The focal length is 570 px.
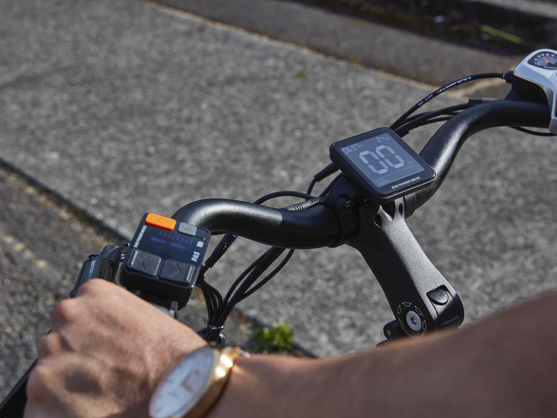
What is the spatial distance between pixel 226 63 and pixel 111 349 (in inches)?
167

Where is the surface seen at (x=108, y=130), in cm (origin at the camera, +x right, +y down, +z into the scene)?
(-117, -54, 388)

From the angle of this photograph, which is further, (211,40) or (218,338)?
(211,40)

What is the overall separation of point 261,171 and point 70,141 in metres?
1.31

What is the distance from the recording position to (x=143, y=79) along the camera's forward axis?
176 inches

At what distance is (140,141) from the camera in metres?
3.78

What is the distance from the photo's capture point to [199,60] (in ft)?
15.6

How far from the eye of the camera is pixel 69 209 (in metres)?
3.23

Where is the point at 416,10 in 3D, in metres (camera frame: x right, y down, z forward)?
(1.42, -2.03, 5.83)

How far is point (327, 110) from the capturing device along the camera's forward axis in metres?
4.15

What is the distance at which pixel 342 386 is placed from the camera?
61 centimetres

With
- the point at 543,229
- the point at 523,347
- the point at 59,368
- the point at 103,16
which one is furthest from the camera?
the point at 103,16

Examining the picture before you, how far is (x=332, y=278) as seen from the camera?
2878 mm

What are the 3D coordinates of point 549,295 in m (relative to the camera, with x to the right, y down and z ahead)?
(0.27, 0.08, 0.56)

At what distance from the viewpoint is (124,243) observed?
3.22 ft

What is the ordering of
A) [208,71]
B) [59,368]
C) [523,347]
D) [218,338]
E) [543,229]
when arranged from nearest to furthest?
1. [523,347]
2. [59,368]
3. [218,338]
4. [543,229]
5. [208,71]

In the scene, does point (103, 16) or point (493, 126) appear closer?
point (493, 126)

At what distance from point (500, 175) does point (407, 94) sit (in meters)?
1.10

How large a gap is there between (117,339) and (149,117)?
137 inches

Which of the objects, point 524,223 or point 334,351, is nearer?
point 334,351

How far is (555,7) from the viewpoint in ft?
18.0

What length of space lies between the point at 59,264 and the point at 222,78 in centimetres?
220

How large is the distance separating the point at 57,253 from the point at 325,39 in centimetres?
330
